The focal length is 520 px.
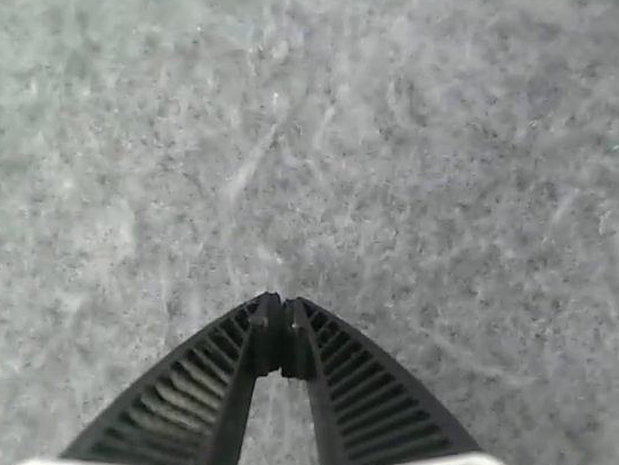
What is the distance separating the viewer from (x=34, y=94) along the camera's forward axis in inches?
5.74

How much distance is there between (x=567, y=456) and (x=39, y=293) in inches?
5.63

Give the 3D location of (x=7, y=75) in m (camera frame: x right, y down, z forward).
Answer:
(-0.086, -0.045, 0.147)

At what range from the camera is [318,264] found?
13.8cm

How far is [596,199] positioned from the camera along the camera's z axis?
0.136 meters

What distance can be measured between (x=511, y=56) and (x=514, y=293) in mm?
63

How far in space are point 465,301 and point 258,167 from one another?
65mm

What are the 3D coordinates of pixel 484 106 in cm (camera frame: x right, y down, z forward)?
(4.7, -3.4, 13.9)

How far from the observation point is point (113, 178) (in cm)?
14.3

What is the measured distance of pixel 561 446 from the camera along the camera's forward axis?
132 millimetres

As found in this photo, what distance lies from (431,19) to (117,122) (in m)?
0.091

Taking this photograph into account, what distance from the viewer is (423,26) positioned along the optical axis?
0.142 meters

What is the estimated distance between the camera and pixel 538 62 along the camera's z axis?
0.458ft

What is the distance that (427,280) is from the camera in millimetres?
136

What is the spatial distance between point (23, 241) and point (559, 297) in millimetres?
143

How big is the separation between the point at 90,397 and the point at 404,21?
131 mm

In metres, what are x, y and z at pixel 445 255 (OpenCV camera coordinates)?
(0.036, 0.006, 0.136)

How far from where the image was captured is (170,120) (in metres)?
0.143
